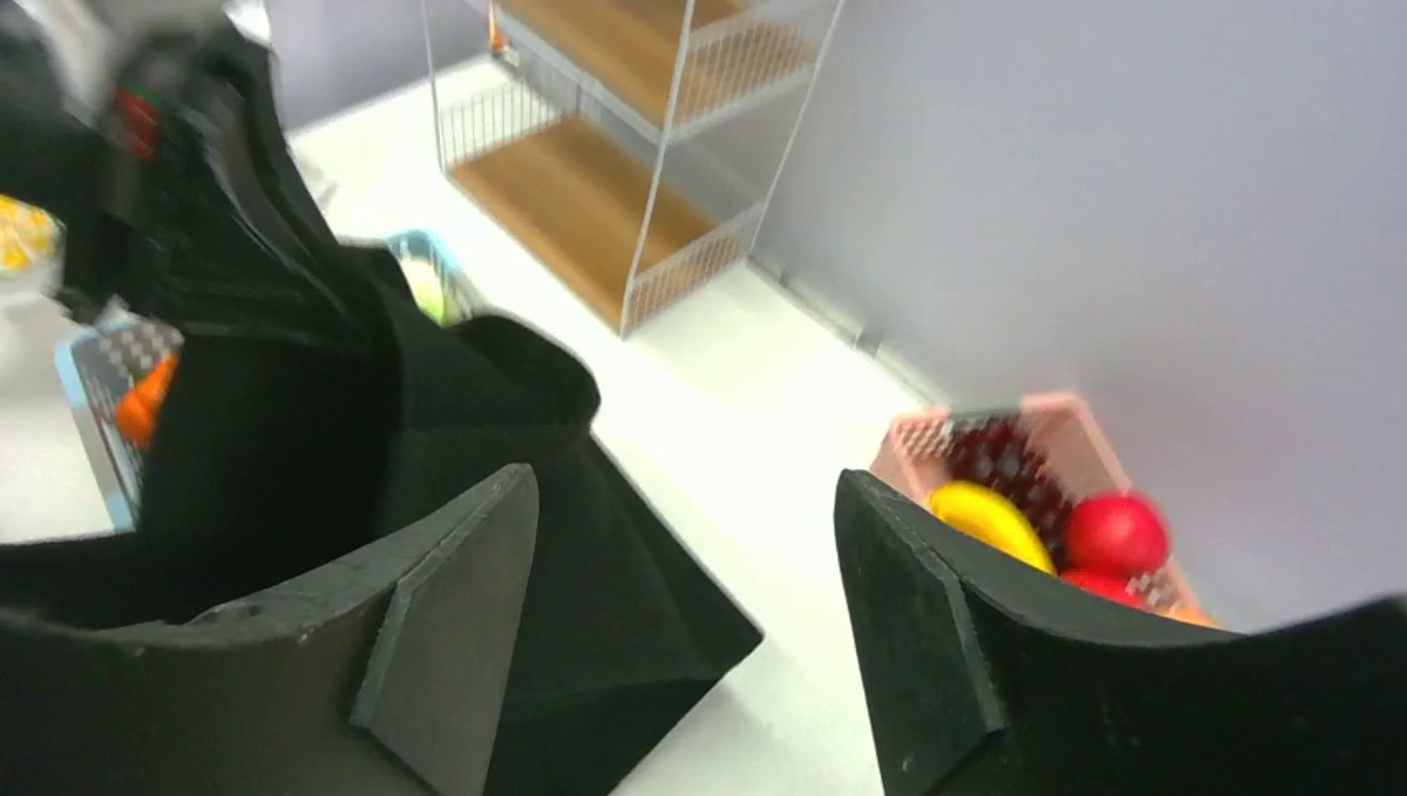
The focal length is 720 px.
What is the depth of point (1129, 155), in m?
0.537
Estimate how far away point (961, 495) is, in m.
0.632
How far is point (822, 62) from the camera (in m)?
0.644
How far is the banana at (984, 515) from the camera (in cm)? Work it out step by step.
Actual size: about 9.8 cm
Edges: (935, 490), (1043, 545)
Size in pixels = sqrt((1043 - 935)^2 + (545 - 490)^2) = 121 px
Depth = focal length * actual size / size in pixels = 720 * 9.8 / 121 = 58.3 cm
